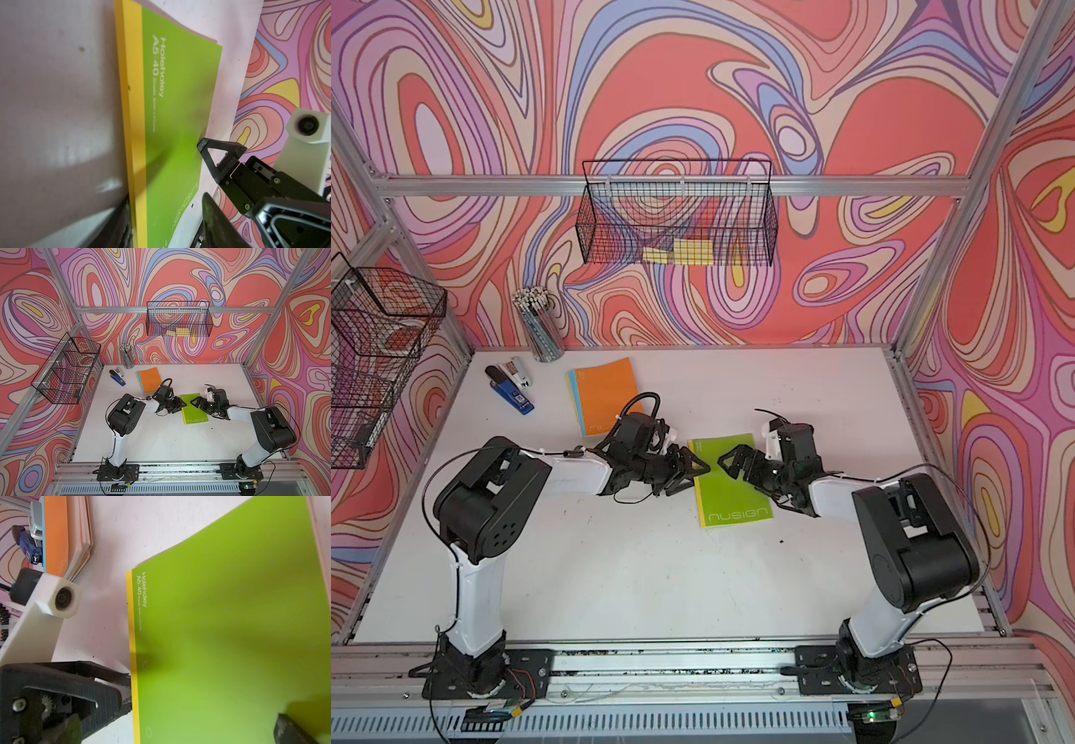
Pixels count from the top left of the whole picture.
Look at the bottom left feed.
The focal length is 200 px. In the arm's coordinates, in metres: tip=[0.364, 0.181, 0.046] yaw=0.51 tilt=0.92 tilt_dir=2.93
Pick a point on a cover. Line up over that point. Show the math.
Cover: pixel (229, 650)
Where the gripper would land: (226, 707)
Offset right in the picture ~ 0.004 m
Offset up in the picture ~ 0.032 m
Picture right, in the arm's axes = (cos(yaw), sin(yaw)) = (cos(0.51), sin(0.51)) = (0.873, 0.488)
Picture up, in the arm's axes = (-sin(yaw), cos(yaw)) = (-0.488, 0.873)
Move = offset right * picture right + offset up * picture up = 0.004 * (0.873, 0.488) + 0.032 * (-0.488, 0.873) = (-0.012, 0.030) m
New position = tip + move = (0.364, 0.181) + (-0.012, 0.030) = (0.352, 0.211) m
Distance to move = sqrt((-0.012)**2 + 0.030**2) = 0.032 m
Lined up to begin with (within 0.02 m)? 0.032 >= 0.02, so no
